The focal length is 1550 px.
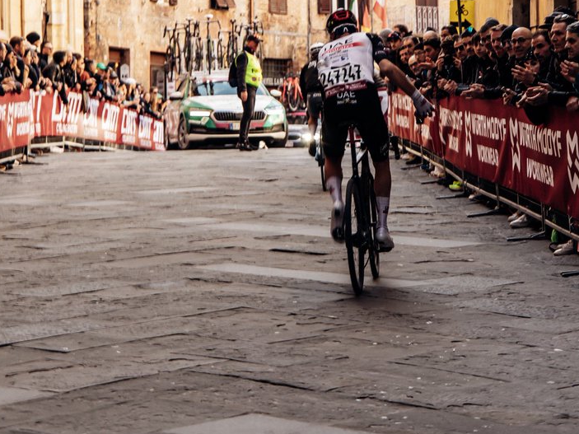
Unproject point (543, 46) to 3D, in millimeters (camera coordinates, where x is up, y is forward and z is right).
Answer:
(1305, 11904, 1948)

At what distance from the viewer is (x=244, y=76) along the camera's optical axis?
2380 cm

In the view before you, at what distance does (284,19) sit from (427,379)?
45185mm

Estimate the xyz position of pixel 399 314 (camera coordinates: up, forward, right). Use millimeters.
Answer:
(-523, 8404, 590)

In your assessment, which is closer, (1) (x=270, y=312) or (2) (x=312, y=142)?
(1) (x=270, y=312)

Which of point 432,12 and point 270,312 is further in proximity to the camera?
point 432,12

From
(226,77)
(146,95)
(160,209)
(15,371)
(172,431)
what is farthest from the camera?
(146,95)

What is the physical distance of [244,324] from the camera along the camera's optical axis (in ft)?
26.3

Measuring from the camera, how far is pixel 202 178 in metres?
18.2

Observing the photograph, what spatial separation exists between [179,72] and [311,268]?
119ft

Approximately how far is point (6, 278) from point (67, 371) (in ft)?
10.7

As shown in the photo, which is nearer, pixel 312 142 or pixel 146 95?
pixel 312 142

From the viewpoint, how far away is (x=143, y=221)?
13.4 metres

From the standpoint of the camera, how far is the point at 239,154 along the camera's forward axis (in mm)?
23021

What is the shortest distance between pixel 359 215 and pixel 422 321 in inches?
57.0

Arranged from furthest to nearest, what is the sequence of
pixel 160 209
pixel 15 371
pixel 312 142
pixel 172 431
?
pixel 312 142 > pixel 160 209 > pixel 15 371 > pixel 172 431

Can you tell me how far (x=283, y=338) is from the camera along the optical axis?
762cm

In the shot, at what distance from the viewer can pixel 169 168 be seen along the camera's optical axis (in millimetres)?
19919

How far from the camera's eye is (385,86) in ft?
36.8

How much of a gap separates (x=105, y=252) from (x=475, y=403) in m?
5.50

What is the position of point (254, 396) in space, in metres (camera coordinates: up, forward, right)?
(-0.72, 6.26, -0.14)

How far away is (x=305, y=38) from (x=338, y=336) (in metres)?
44.7

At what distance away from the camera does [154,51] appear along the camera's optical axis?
45946mm
